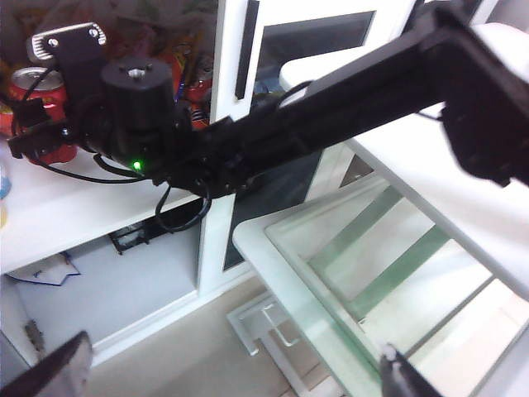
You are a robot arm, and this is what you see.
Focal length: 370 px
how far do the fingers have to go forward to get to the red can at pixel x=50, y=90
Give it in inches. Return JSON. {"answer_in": 13.4}
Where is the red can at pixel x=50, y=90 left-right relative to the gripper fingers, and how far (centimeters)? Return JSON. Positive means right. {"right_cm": -22.9}
